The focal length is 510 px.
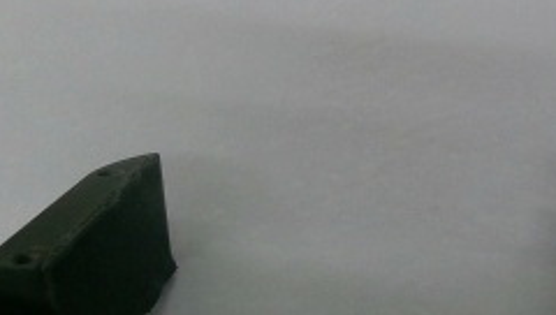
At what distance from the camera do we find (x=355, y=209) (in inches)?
4.41

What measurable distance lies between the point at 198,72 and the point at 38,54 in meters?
0.04

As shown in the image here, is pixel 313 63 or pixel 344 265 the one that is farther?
pixel 313 63

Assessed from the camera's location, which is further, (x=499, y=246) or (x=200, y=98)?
(x=200, y=98)

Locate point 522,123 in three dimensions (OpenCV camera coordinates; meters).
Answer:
(0.060, -0.008, 0.117)

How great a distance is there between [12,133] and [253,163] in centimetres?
5.8

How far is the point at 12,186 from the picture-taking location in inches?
4.60

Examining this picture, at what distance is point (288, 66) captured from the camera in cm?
12.9

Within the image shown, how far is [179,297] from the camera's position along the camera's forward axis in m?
0.09

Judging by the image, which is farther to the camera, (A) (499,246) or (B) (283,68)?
(B) (283,68)

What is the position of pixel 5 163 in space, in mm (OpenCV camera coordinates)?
(-62, 1, 124)

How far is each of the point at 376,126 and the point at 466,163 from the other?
0.076 feet

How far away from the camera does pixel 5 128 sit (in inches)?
5.05

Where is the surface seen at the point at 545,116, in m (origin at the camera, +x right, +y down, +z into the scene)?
(0.065, -0.010, 0.116)

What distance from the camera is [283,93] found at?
0.13 m

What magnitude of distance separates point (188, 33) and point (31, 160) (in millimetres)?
49

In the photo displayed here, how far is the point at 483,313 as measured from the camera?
10.0 centimetres

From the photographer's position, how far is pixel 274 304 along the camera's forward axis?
4.16 inches

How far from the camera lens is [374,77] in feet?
0.41

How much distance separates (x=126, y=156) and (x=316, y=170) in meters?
0.04
